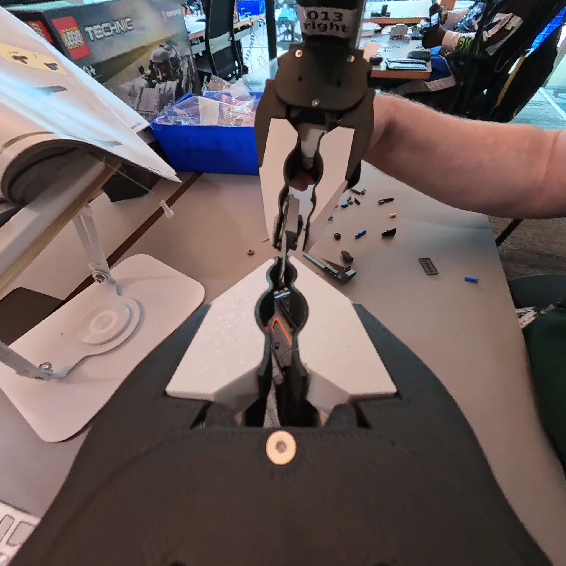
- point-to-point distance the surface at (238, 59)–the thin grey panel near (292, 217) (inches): 115
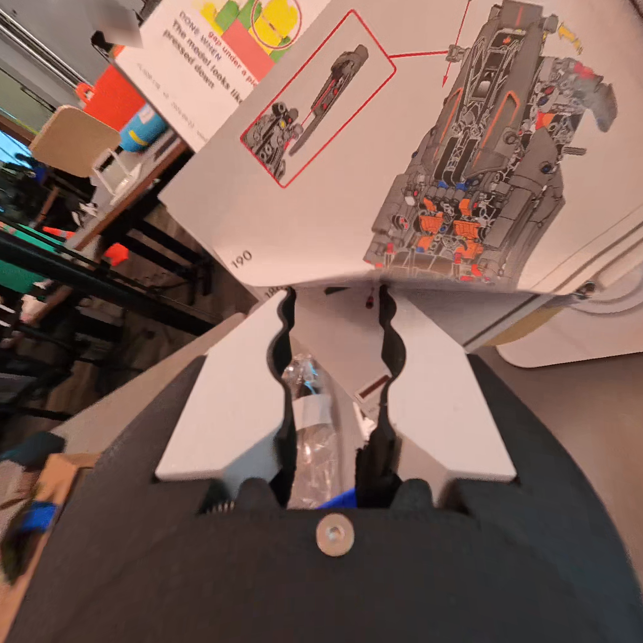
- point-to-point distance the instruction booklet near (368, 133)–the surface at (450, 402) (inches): 6
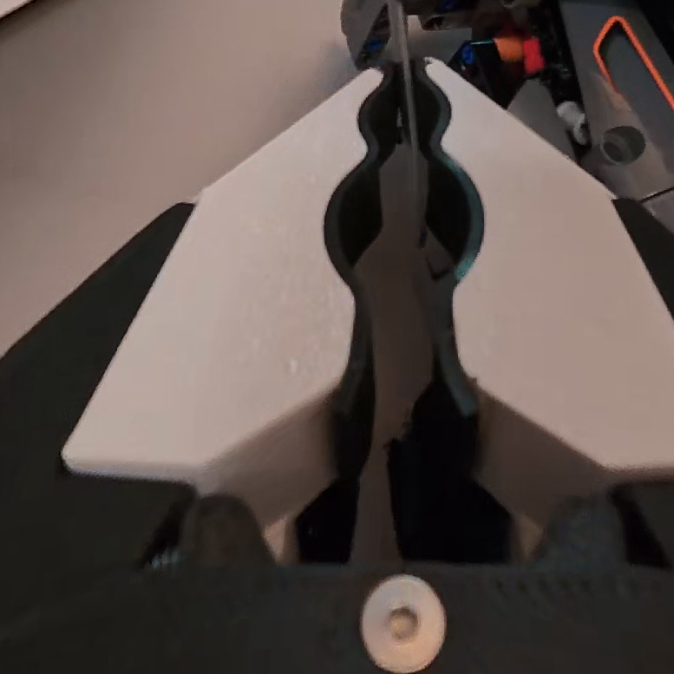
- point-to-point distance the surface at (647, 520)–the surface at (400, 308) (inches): 5
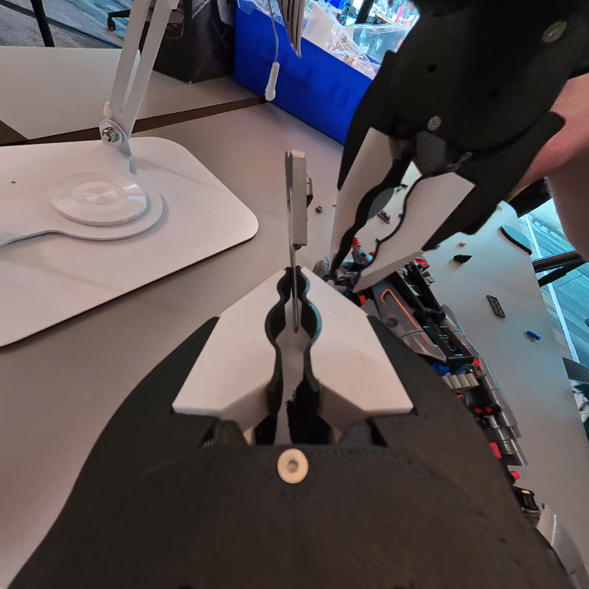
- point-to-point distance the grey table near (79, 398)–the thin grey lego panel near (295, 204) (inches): 6
